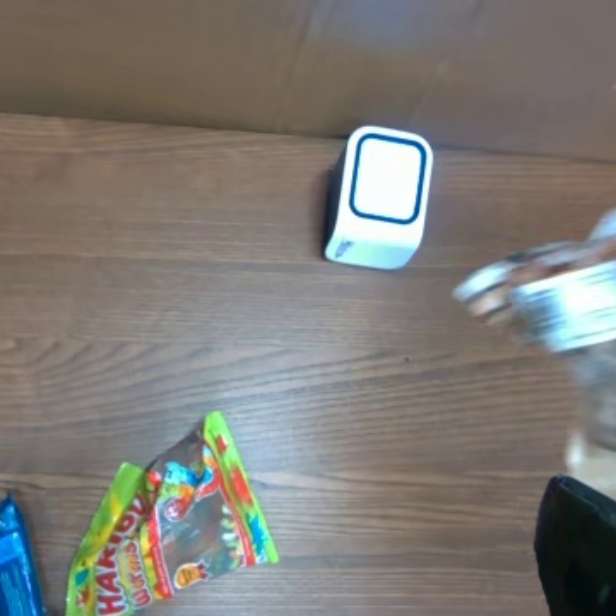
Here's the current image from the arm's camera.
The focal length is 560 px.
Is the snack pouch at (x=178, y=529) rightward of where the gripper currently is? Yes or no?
No.
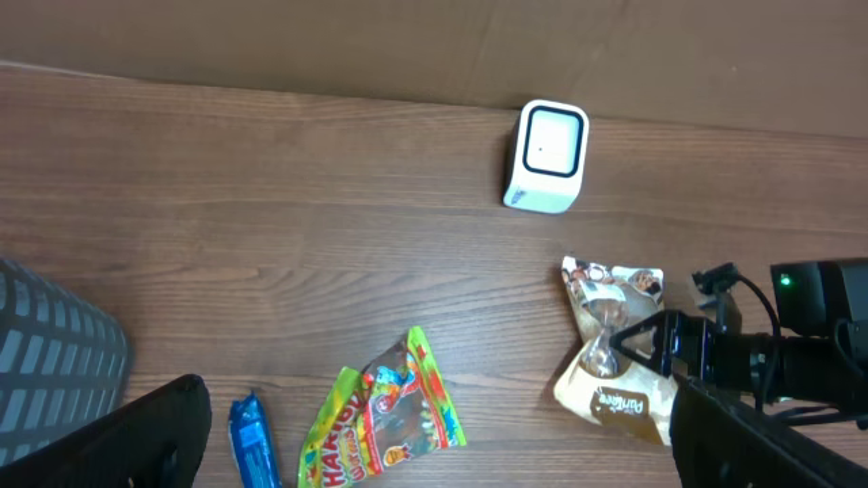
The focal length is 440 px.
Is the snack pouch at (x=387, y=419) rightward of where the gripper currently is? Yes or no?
No.
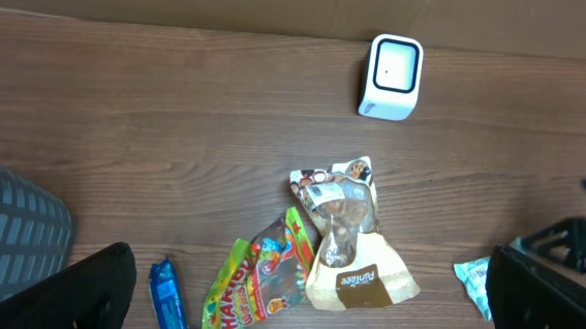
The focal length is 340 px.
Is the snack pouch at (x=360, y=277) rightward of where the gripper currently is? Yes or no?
Yes.
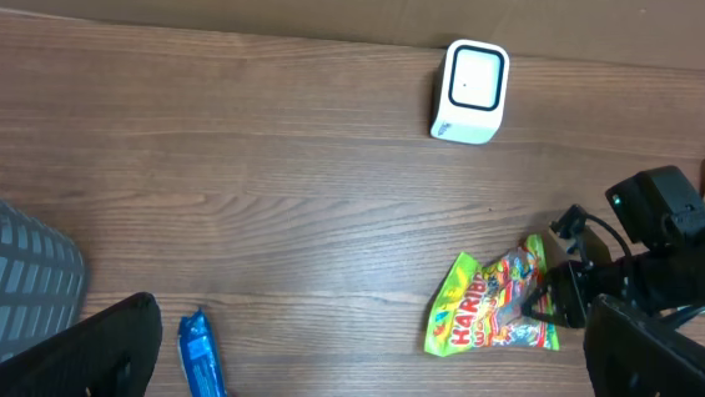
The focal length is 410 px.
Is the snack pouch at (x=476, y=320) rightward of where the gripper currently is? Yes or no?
Yes.
